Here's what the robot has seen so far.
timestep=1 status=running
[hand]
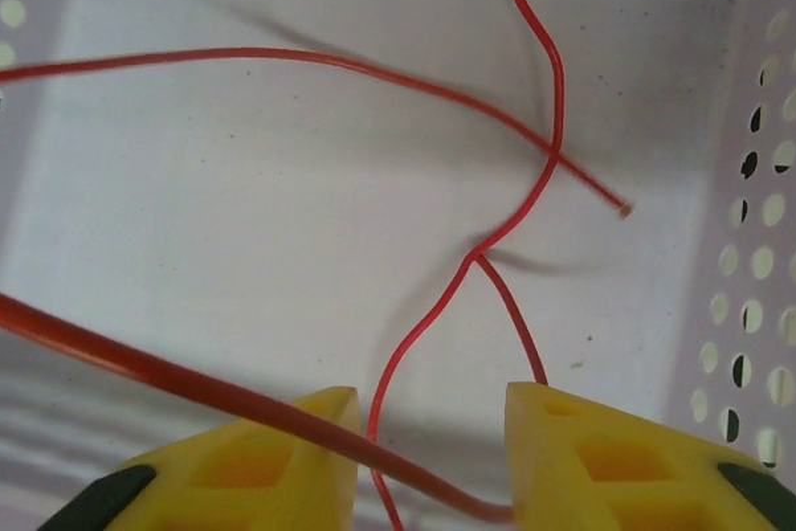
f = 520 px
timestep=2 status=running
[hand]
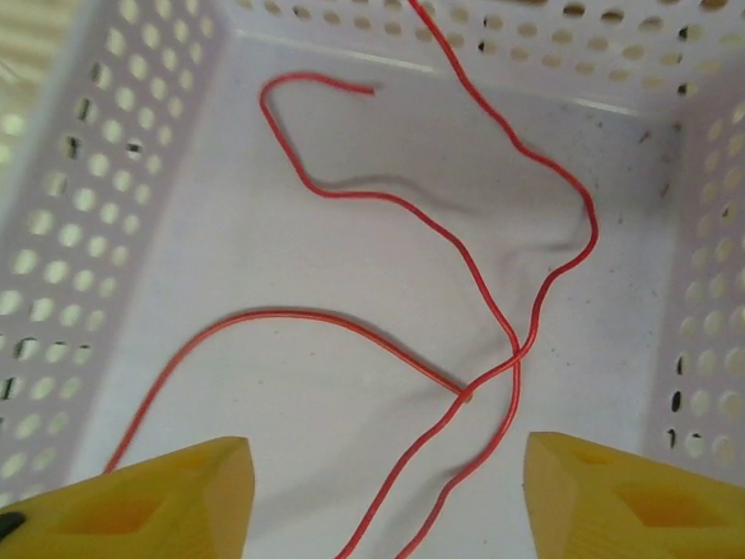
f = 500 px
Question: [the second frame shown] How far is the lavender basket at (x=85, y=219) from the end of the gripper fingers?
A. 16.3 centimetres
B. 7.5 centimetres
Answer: A. 16.3 centimetres

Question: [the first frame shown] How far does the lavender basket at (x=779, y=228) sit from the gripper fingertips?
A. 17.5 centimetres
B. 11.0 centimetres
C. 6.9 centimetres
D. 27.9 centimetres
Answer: B. 11.0 centimetres

